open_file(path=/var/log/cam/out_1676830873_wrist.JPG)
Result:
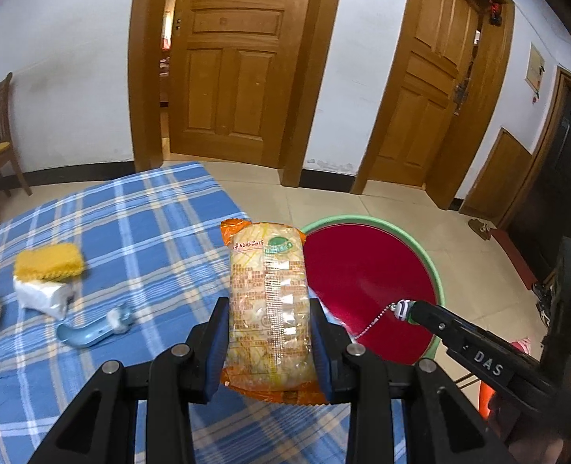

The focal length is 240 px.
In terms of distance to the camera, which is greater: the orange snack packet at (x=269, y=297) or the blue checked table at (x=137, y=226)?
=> the blue checked table
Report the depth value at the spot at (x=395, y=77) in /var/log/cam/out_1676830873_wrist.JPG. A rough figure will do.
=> 103 centimeters
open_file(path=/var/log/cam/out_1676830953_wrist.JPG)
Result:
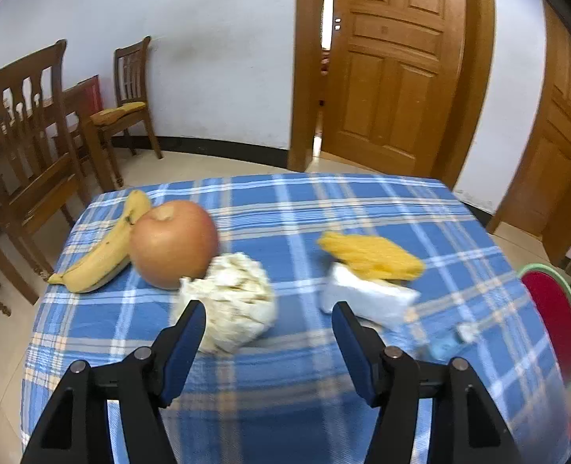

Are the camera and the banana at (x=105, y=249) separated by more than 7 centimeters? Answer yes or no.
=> yes
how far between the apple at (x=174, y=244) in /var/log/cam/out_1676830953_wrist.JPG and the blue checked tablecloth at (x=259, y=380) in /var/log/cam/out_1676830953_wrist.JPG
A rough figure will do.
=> 11 centimeters
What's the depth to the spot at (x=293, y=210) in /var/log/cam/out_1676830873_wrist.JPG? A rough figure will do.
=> 128 centimeters
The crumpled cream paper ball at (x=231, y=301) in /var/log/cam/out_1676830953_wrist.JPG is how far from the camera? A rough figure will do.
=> 14 centimeters
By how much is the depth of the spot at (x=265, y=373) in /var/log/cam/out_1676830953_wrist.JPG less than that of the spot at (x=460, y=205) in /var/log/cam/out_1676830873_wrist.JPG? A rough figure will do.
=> 158 centimeters
